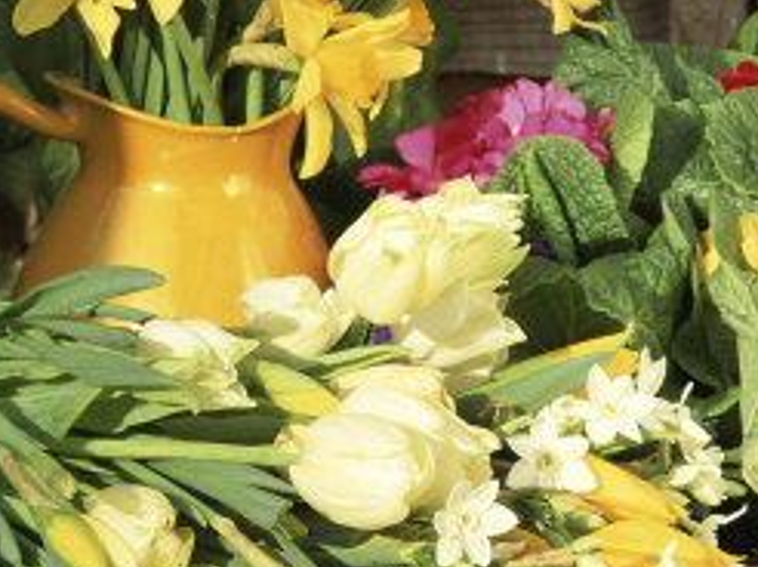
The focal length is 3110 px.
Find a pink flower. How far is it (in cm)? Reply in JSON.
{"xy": [488, 137], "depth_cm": 154.5}
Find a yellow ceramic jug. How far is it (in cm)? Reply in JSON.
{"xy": [140, 201], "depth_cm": 137.2}
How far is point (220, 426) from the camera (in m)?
1.220
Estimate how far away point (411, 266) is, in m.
1.231
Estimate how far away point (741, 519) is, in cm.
145.3
